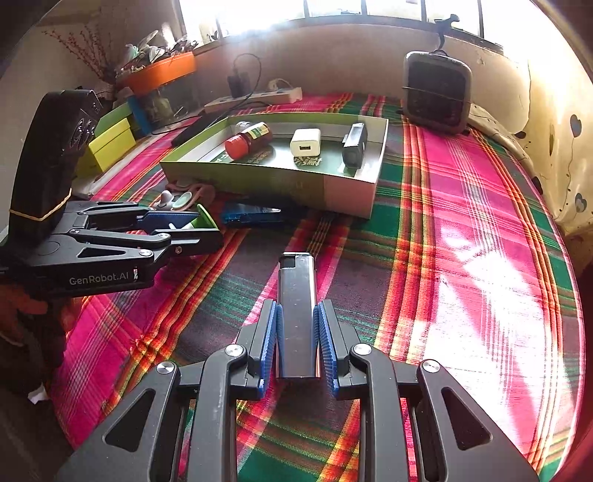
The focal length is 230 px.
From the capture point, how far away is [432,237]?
0.498 feet

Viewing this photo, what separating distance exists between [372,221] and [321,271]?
0.197 ft

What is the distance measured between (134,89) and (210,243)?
0.681 metres

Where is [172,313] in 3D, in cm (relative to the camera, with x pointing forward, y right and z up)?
(14.1, -8.7, -4.6)

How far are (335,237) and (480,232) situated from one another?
0.131m

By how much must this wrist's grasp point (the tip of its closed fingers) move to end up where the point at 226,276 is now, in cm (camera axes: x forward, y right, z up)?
(2.7, -5.0, 1.7)

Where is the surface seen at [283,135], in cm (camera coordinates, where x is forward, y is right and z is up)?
(29.2, -1.6, 15.9)

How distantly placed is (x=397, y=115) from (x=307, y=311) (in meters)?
0.395

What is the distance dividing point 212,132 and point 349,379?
340 millimetres

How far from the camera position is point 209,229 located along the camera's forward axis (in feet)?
0.503

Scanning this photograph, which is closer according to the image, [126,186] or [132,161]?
[126,186]

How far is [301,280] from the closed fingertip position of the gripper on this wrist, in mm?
19

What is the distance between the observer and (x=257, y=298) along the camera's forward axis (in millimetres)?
142

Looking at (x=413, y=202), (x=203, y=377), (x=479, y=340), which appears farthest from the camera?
(x=413, y=202)

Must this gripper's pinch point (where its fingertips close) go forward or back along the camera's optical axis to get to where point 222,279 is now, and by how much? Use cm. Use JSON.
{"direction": "forward", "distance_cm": 2.6}

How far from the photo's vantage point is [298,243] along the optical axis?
16.6cm

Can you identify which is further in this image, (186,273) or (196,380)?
(186,273)

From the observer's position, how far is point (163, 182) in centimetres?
27.1

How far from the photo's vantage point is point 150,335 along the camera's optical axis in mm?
131

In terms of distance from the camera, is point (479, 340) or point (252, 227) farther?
point (252, 227)

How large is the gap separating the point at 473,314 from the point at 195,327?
0.181 meters

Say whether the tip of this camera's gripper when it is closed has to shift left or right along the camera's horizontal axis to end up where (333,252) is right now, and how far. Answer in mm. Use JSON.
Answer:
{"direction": "right", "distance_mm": 25}

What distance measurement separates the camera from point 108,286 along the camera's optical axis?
0.081m

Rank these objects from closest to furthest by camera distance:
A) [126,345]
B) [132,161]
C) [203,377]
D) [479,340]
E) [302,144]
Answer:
[203,377], [479,340], [126,345], [302,144], [132,161]

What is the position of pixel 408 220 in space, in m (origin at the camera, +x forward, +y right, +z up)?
(0.166, 0.091, 0.023)

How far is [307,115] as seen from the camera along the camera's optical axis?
26.1cm

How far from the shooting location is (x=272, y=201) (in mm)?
182
